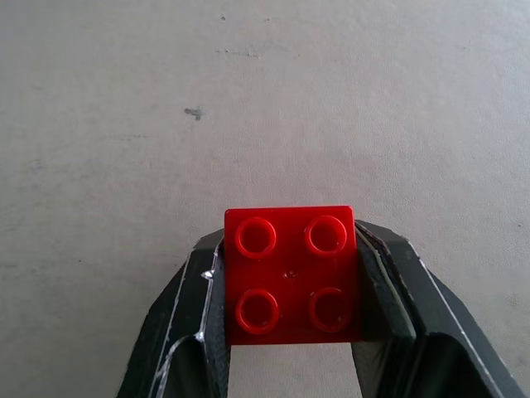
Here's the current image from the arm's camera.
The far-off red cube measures 30 mm across.
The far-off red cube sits 76 mm from the camera.
